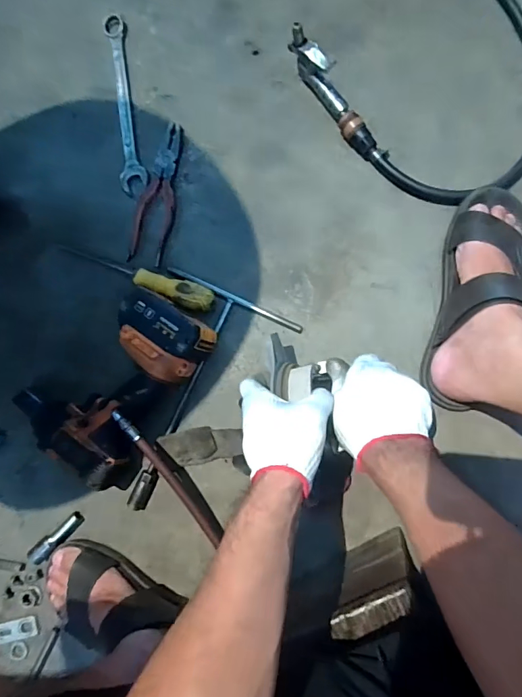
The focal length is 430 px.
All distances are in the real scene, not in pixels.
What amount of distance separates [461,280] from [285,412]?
0.828 feet

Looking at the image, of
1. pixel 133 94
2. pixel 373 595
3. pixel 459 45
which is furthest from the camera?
pixel 133 94

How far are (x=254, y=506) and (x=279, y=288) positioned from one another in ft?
1.006

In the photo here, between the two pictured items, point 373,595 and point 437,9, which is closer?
point 373,595

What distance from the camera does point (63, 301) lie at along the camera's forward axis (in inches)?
24.69

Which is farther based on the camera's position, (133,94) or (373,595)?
(133,94)

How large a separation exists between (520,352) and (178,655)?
0.366 meters

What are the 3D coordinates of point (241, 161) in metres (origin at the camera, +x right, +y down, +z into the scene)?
(-0.026, -0.254, 0.587)

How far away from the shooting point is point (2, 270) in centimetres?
63.0

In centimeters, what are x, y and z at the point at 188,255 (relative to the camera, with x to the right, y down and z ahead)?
(-9.8, -12.6, 58.9)

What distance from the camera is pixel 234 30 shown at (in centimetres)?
59.8

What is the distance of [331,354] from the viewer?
0.555 m

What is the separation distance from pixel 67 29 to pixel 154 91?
16.1cm

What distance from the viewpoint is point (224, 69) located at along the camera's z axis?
1.967ft

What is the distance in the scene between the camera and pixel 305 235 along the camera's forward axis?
568 mm

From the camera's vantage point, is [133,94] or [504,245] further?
[133,94]

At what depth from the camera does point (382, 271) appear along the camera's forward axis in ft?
1.802

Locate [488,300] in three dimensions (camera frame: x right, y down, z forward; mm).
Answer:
(236, -50, 441)

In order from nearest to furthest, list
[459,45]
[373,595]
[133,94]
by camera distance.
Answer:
[373,595]
[459,45]
[133,94]

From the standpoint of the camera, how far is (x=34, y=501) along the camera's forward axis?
0.612m

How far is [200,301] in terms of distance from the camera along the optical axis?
0.550m

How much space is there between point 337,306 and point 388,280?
0.239ft
